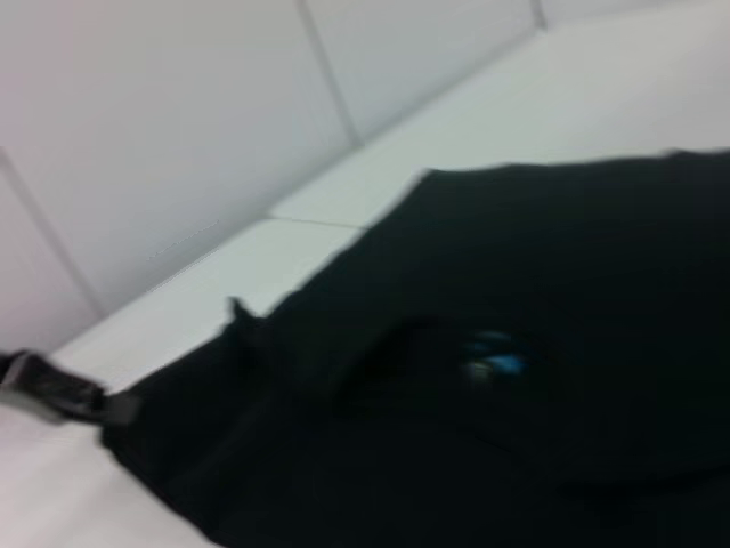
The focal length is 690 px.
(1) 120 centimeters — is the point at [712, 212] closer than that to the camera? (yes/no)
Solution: Yes.
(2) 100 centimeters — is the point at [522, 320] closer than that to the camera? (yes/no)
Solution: Yes.
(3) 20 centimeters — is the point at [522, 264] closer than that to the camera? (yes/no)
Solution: No.
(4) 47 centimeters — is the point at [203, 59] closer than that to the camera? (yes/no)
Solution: No.
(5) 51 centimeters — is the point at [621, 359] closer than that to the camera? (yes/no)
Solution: Yes.
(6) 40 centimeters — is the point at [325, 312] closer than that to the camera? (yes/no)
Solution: No.
